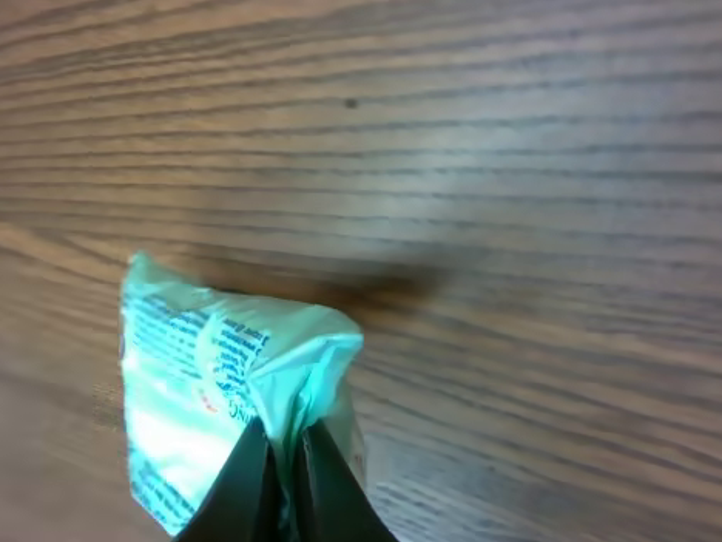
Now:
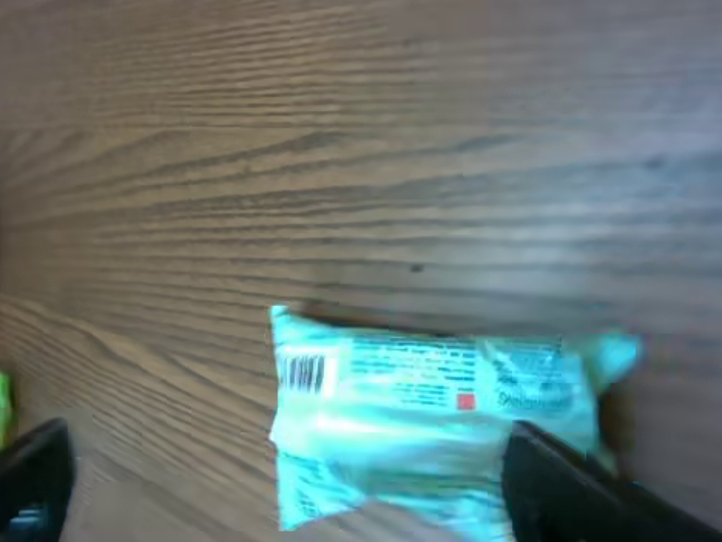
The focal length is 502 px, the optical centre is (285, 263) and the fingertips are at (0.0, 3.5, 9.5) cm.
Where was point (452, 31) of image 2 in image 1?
out of view
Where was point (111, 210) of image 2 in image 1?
out of view
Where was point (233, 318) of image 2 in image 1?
[138, 184]
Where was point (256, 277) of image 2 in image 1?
[166, 132]
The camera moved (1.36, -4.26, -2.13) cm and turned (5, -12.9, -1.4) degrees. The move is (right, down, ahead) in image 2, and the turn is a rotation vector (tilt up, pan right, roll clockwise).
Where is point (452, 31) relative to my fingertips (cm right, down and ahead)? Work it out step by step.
Match in image 1: out of view, so can't triangulate
Depth ≈ 19.3 cm
Right of the camera = (x − centre x) × depth ÷ focal length = (452 − 285) × 19.3 ÷ 502 = 6.4 cm
Down from the camera = (y − centre y) × depth ÷ focal length = (31 − 263) × 19.3 ÷ 502 = -8.9 cm
From the fingertips = (right, down, depth) − fingertips = (6.4, -8.9, 19.3) − (0.0, 3.5, 9.5) = (6.4, -12.4, 9.8) cm
Between the fingers? no
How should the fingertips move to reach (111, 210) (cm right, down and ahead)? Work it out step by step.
Match in image 1: out of view, so can't triangulate
Depth ≈ 30.3 cm
Right of the camera = (x − centre x) × depth ÷ focal length = (111 − 285) × 30.3 ÷ 502 = -10.5 cm
Down from the camera = (y − centre y) × depth ÷ focal length = (210 − 263) × 30.3 ÷ 502 = -3.2 cm
From the fingertips = (right, down, depth) − fingertips = (-10.5, -3.2, 30.3) − (0.0, 3.5, 9.5) = (-10.5, -6.7, 20.8) cm
Between the fingers? no
